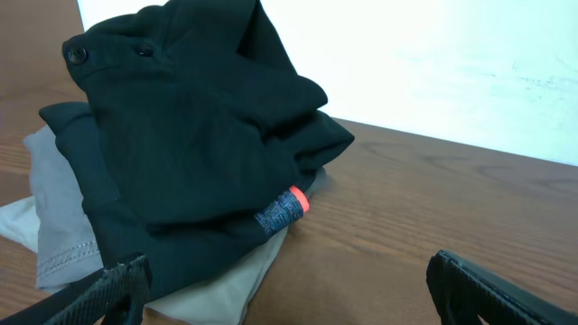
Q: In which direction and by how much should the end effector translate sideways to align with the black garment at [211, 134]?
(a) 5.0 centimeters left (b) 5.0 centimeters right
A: (a)
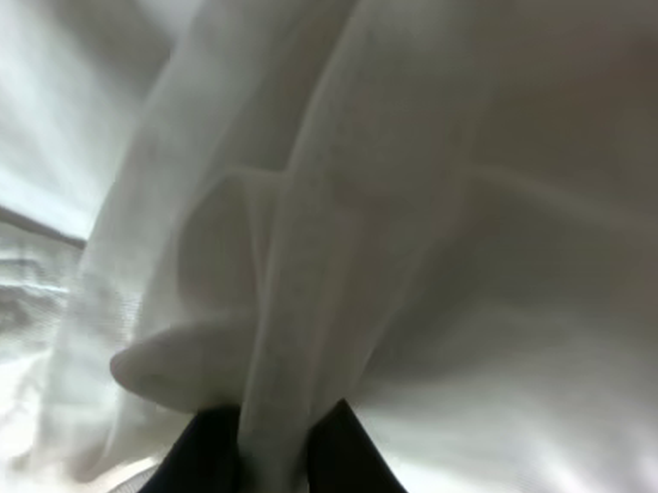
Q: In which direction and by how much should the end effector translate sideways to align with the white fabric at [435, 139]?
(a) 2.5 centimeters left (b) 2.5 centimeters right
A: (b)
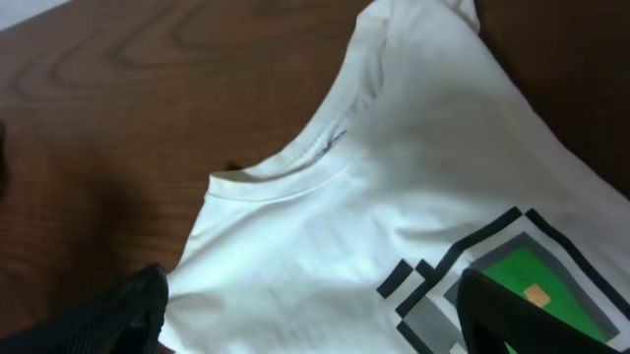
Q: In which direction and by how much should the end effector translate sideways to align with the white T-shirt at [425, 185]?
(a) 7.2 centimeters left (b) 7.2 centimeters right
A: (b)
